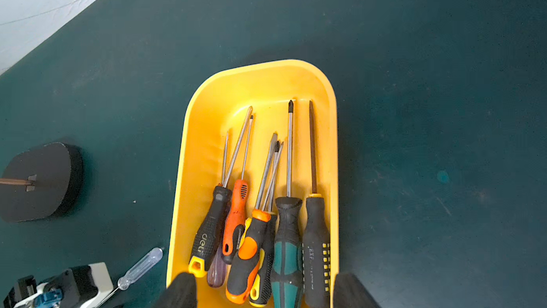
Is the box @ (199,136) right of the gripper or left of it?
Left.
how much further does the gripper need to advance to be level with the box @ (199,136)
8.8 in.
